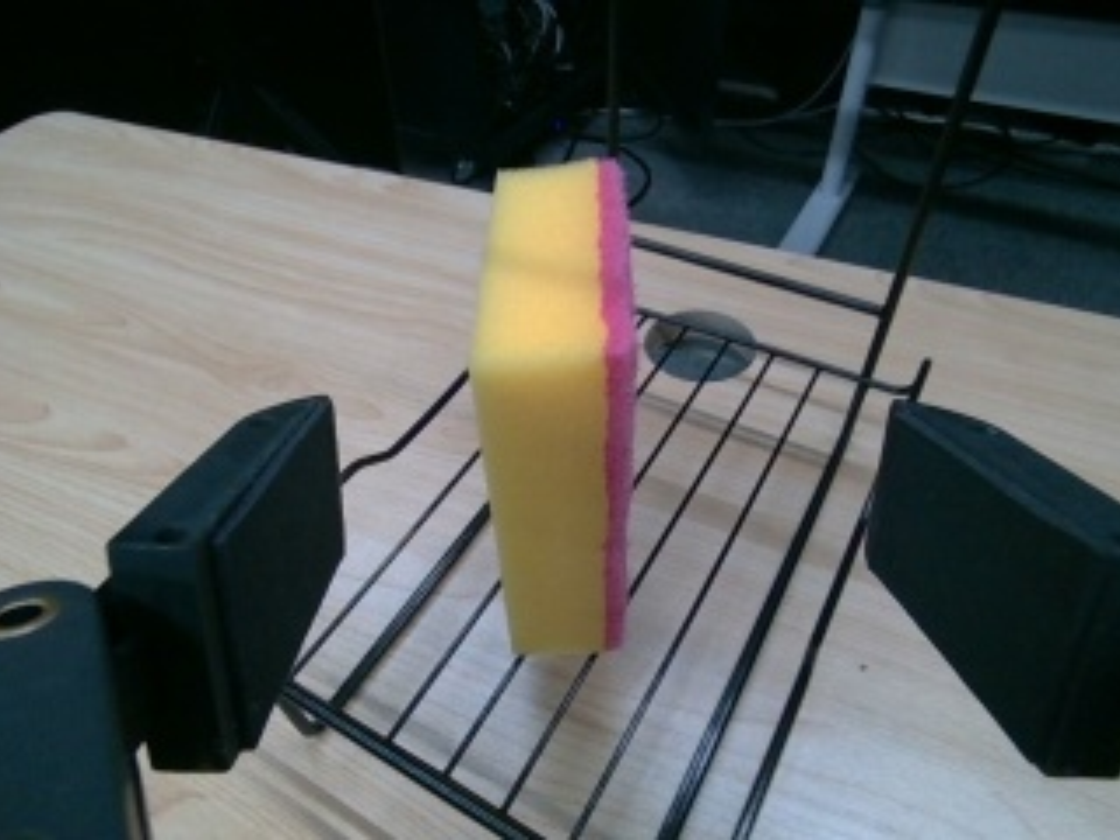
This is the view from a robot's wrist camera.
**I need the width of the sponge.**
About 2.8 centimetres, judging by the image.

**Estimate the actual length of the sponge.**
Around 12.3 centimetres, longest side.

